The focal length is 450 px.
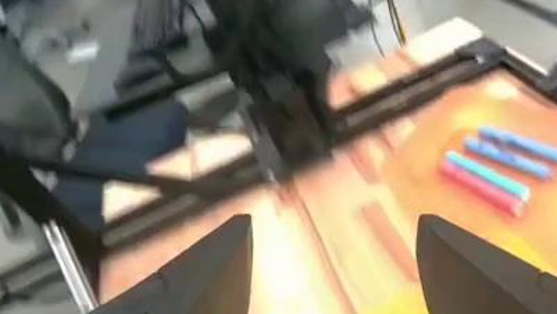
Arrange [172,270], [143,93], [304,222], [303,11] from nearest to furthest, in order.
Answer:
[172,270]
[303,11]
[304,222]
[143,93]

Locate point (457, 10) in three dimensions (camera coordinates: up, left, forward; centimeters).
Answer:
(83.9, -102.8, 252.1)

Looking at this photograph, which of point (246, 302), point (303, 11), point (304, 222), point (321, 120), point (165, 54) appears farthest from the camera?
point (165, 54)

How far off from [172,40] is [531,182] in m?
0.819

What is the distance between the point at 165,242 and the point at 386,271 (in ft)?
1.168

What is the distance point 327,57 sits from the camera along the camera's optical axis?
1.212 feet

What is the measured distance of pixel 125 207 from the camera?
796mm

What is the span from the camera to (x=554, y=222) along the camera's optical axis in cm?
50.5

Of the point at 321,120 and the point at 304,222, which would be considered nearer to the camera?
the point at 321,120

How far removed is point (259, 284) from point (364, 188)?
0.661 feet

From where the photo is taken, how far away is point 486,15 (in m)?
2.382

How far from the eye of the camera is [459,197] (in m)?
0.578

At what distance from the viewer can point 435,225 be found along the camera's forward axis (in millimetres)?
95

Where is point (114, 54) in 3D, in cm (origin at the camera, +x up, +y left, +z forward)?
(25.8, 41.3, 114.8)

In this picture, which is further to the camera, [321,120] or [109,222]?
[109,222]

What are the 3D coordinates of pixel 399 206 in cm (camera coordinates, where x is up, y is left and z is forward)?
(-6.7, -16.4, 60.2)

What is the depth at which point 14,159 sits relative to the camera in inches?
23.39

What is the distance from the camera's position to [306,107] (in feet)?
1.291

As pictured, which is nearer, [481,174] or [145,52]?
[481,174]

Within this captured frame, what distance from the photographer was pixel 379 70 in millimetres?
837

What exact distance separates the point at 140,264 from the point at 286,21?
50.4 centimetres

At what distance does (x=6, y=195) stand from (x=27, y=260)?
21.2 cm

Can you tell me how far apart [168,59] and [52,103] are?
856 mm
